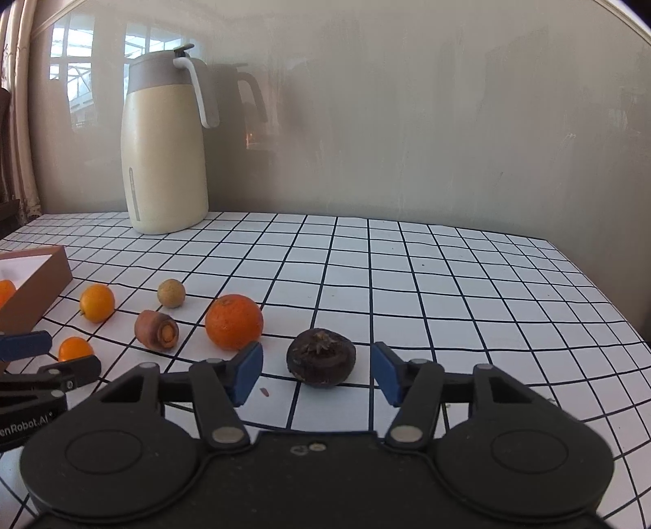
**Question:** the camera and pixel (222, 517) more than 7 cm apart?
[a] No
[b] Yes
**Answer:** a

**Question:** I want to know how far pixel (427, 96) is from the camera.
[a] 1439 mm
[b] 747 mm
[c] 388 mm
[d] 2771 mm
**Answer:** c

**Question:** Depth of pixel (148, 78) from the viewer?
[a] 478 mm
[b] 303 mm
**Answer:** b

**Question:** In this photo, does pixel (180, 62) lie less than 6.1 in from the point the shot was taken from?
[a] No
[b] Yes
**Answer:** a

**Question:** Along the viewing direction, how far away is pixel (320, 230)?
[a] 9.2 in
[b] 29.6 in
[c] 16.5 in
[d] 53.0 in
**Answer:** c

